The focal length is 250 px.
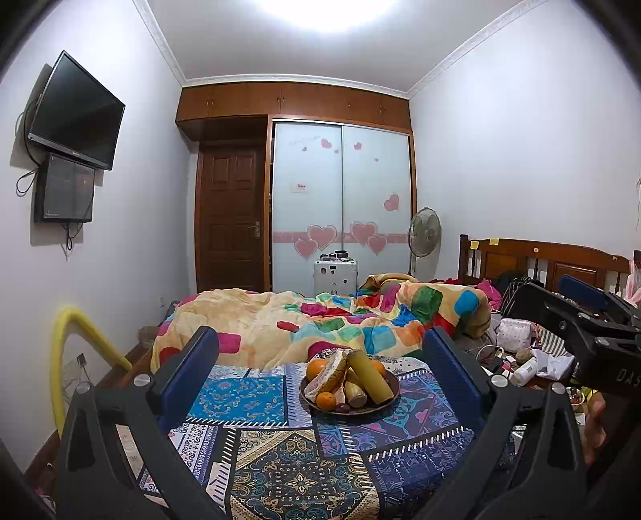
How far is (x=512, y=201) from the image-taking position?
1.21 m

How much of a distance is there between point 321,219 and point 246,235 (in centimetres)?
99.7

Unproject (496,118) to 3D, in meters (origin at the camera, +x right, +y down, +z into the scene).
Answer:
(1.229, -0.980, 1.187)

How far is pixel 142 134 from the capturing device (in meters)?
1.36

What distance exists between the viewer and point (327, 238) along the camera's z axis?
2365 mm

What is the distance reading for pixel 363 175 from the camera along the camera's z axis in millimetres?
2363

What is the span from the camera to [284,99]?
83.22 inches

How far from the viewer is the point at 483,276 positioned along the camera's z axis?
1.50 m

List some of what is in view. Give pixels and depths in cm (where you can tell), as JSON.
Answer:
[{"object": "patterned cloth", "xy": [281, 452], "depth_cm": 27.2}, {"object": "colourful blanket", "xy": [321, 320]}, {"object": "dark round plate", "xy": [366, 409], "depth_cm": 36.5}, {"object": "banana", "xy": [335, 378], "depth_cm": 39.4}, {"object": "tall yellow bottle", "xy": [369, 377], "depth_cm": 38.7}, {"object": "yellow tube", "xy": [57, 360]}]

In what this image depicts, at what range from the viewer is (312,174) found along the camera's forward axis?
2.29 m

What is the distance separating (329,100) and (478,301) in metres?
2.36

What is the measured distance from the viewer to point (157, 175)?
177.2 cm

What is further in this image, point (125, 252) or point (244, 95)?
point (244, 95)

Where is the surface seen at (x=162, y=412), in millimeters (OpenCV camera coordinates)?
(-57, 56, 61)

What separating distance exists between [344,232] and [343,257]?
1.107 feet

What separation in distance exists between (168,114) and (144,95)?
0.53 meters

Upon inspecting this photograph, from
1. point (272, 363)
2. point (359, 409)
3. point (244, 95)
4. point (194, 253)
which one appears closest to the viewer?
point (359, 409)

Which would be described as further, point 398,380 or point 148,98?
point 148,98
